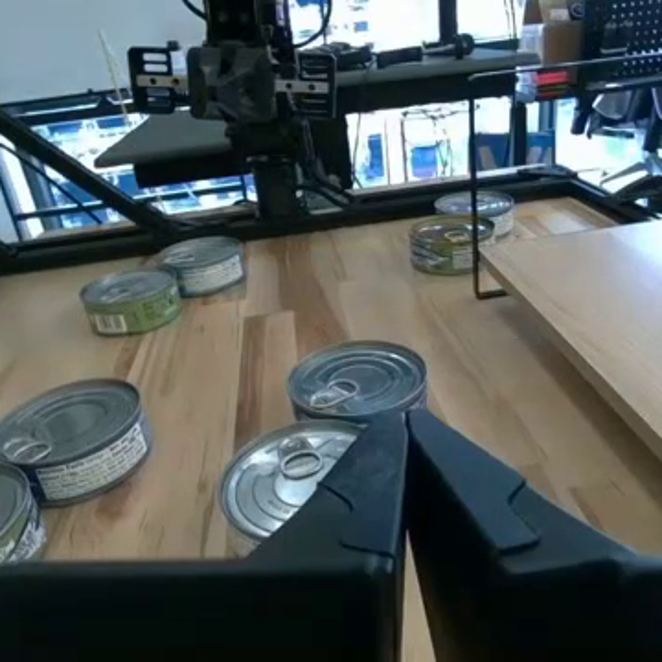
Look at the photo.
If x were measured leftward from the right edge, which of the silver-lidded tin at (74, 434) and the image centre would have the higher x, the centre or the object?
the object
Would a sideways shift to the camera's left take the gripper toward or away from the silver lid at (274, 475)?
toward
